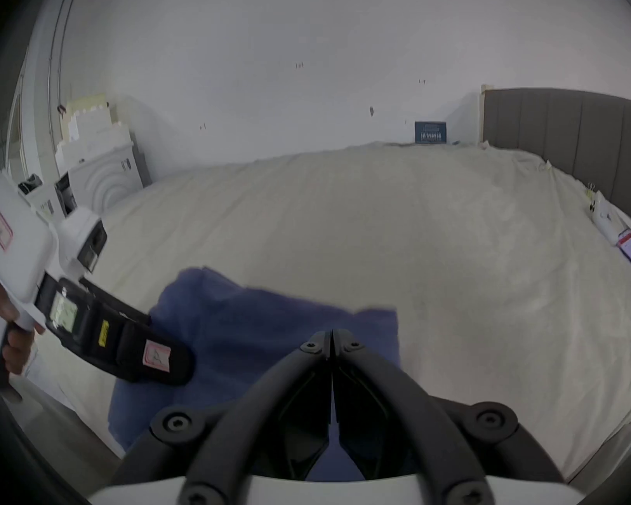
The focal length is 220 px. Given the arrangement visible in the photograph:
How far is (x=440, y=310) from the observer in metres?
0.18

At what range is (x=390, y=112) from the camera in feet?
3.00

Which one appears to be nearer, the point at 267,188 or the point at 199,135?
the point at 267,188

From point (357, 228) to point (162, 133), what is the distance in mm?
1583

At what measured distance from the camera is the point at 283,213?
1.329 feet

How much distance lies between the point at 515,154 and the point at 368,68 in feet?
2.58

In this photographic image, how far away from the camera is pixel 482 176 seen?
412mm

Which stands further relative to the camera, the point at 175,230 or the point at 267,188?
the point at 267,188

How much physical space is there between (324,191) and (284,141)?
2.620 feet

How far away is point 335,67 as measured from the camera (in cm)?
82.7

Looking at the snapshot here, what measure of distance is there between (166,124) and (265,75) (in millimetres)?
772

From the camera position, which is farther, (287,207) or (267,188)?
(267,188)

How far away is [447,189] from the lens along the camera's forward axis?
15.10 inches

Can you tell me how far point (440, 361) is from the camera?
0.15 metres

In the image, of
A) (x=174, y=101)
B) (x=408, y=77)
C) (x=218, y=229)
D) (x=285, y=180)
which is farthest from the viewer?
(x=174, y=101)

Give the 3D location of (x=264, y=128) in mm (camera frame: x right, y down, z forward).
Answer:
(-293, -668, 1061)

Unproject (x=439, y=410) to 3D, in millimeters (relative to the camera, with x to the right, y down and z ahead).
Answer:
(33, 46, 46)

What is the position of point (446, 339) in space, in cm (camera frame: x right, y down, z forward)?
(11.2, 7.8, 16.0)

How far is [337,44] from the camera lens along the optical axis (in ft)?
2.45

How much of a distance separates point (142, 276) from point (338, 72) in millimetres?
1138

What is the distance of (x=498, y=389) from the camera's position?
0.358 ft

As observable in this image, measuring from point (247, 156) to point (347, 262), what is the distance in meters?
1.15

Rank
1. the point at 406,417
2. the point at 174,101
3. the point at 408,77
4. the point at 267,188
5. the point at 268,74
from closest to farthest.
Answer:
the point at 406,417
the point at 267,188
the point at 408,77
the point at 268,74
the point at 174,101
